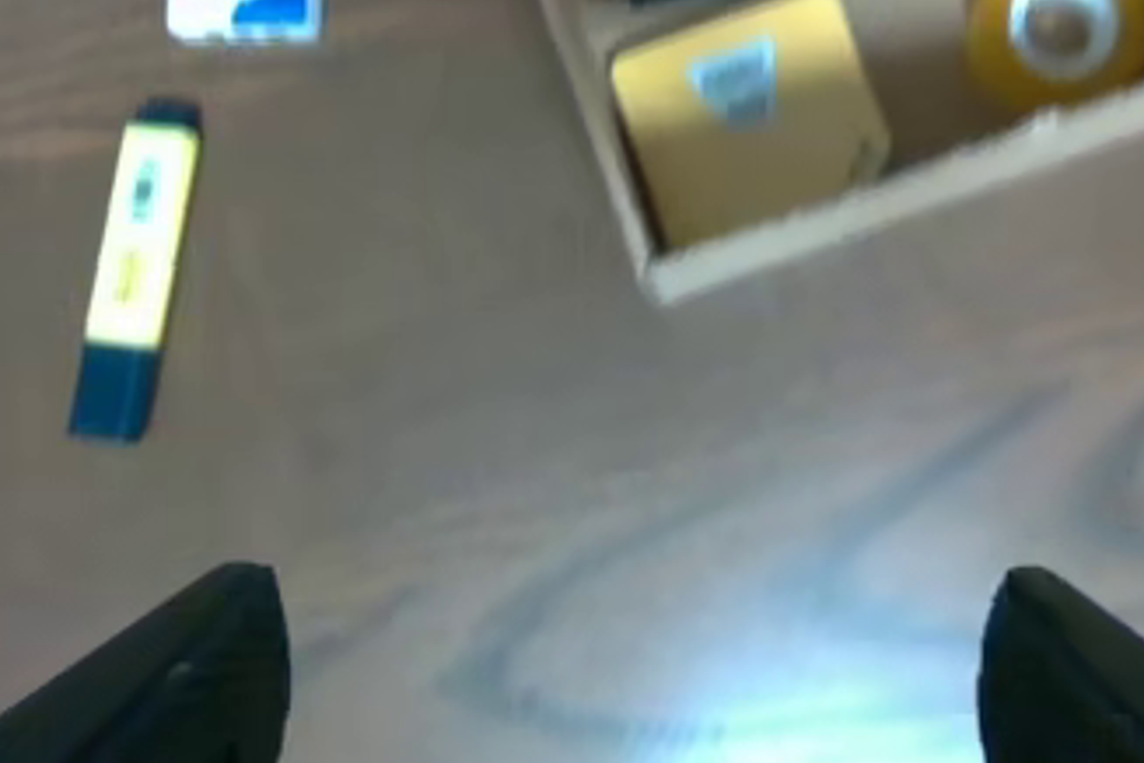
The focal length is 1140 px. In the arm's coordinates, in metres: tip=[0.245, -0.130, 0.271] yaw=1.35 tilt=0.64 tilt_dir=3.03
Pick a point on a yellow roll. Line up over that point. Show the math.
Yellow roll: at (1061, 15)
Going straight down, the gripper lands at: (685, 485)
Offset right in the picture ≈ 0.122 m
Offset up in the picture ≈ 0.151 m
Picture right, in the arm's axes = (cos(yaw), sin(yaw)) = (cos(1.35), sin(1.35)) = (0.219, 0.976)
Picture up, in the arm's axes = (-sin(yaw), cos(yaw)) = (-0.976, 0.219)
Move = offset right × picture right + offset up × picture up = 0.122 × (0.219, 0.976) + 0.151 × (-0.976, 0.219) = (-0.121, 0.152) m
Goal = tip + move = (0.245, -0.130) + (-0.121, 0.152) = (0.124, 0.022) m
Distance to move = √((-0.121)² + 0.152²) = 0.194 m
Lined up already (within 0.02 m)? 0.194 ≥ 0.02, so no
